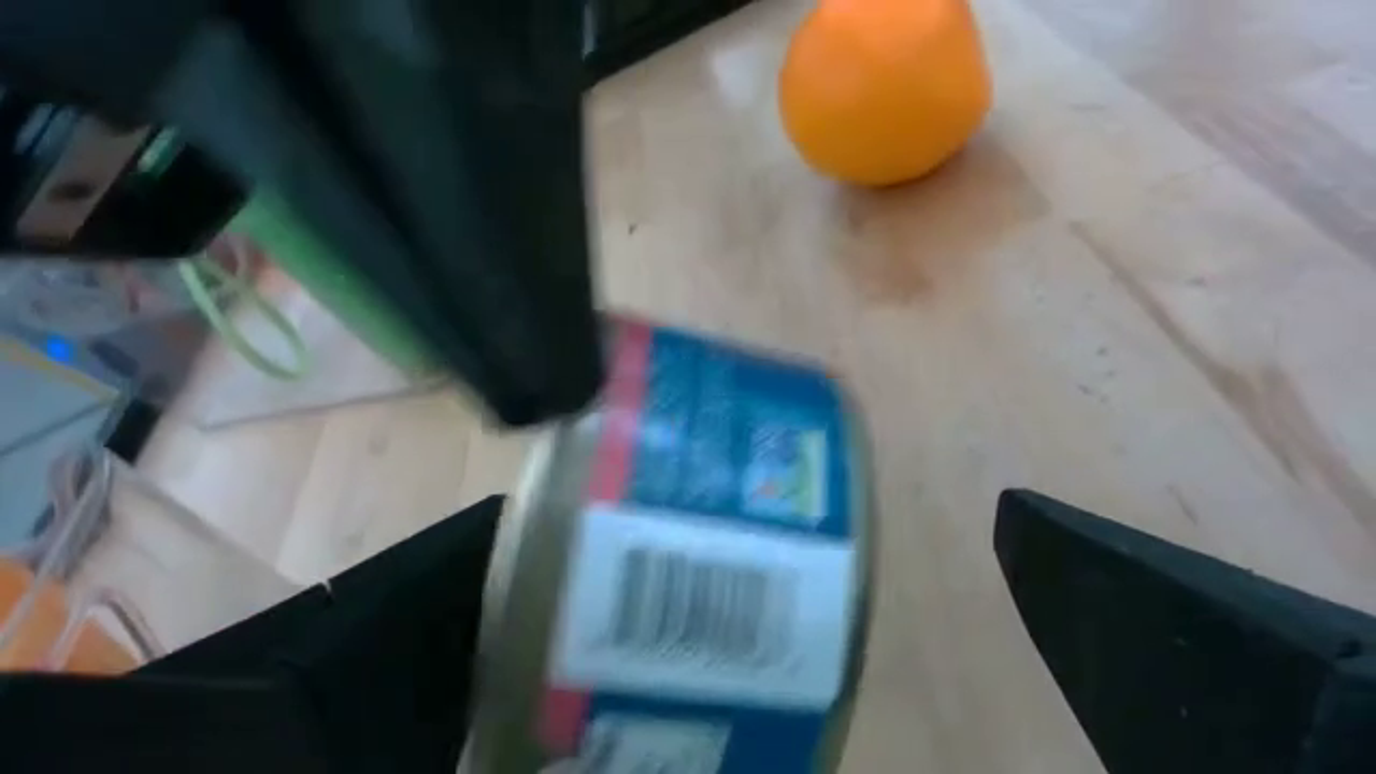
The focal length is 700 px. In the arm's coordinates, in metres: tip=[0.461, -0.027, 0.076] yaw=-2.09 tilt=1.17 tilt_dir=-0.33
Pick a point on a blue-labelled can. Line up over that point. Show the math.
Blue-labelled can: pixel (710, 547)
Where the gripper would land: (757, 516)
Error right in the image: about 0.002 m
Error up in the image: about -0.020 m
Image right, in the arm's axes = (cos(yaw), sin(yaw)) = (cos(-2.09), sin(-2.09)) = (-0.496, -0.868)
Image up, in the arm's axes = (-sin(yaw), cos(yaw)) = (0.868, -0.496)
Move = error right * image right + error up * image up = 0.002 * (-0.496, -0.868) + (-0.020) * (0.868, -0.496) = (-0.018, 0.008) m
New position = tip + move = (0.461, -0.027) + (-0.018, 0.008) = (0.443, -0.019) m
Length of the move = sqrt((-0.018)^2 + 0.008^2) = 0.01970 m
Lined up before moving (within 0.02 m)? 0.01970 < 0.02, so yes
